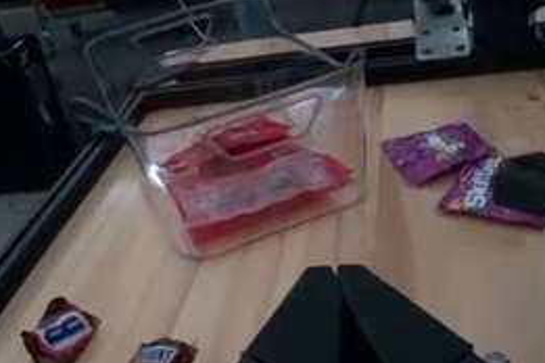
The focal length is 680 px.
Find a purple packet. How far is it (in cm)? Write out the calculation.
Pixel: (429, 153)
Endpoints: (395, 166), (473, 131)
Size in pixels = √((473 − 395)² + (166 − 131)²) = 85 px
Actual size ≈ 6.8 cm
Depth = focal length × actual size ÷ size in pixels = 680 × 6.8 ÷ 85 = 54.4 cm
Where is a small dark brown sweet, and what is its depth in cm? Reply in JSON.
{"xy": [163, 355], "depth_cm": 35.2}
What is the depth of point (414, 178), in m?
0.49
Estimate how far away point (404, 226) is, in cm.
45.1
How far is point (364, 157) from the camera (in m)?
0.50
